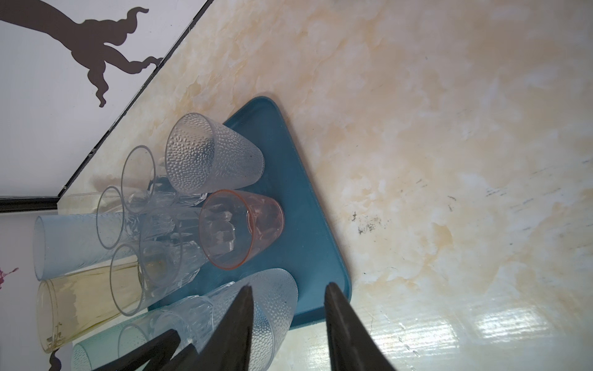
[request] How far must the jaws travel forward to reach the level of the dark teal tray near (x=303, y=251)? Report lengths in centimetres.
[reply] 12.9 centimetres
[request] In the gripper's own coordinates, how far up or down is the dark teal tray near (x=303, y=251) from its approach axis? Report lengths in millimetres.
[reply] 101 millimetres down
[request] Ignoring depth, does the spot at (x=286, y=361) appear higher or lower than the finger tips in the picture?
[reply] lower
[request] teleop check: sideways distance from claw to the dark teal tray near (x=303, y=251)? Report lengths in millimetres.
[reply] 16 millimetres right
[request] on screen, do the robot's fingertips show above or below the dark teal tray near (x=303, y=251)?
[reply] below
